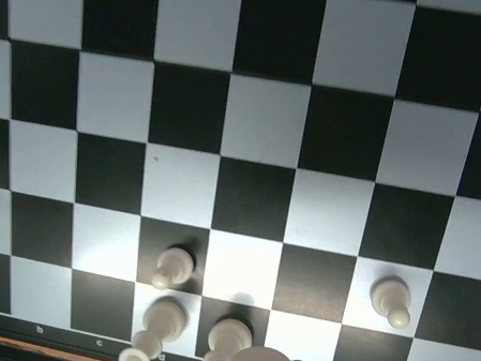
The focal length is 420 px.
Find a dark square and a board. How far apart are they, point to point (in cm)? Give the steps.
Dark square: at (281, 20), depth ≈ 15.6 cm
Board: at (331, 138), depth ≈ 16.4 cm
Offset in the image plane ≈ 4.7 cm
Depth offset = 16.4 - 15.6 = 0.8 cm
Total distance = √(offset in the image plane² + depth offset²) = √(4.7² + 0.8²) = 4.8 cm
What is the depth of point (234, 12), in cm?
15.7
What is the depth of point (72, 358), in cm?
22.8
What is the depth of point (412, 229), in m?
0.169
